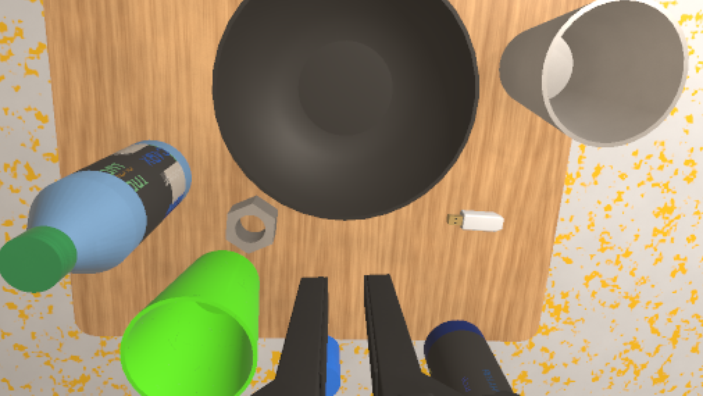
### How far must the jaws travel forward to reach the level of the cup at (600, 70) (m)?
About 0.214 m

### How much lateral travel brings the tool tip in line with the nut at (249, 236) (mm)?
78 mm left

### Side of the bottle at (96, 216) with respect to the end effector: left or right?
Left

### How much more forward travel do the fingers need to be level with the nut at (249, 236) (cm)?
About 23.0 cm

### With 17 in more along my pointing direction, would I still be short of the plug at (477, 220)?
No

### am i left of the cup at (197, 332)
No

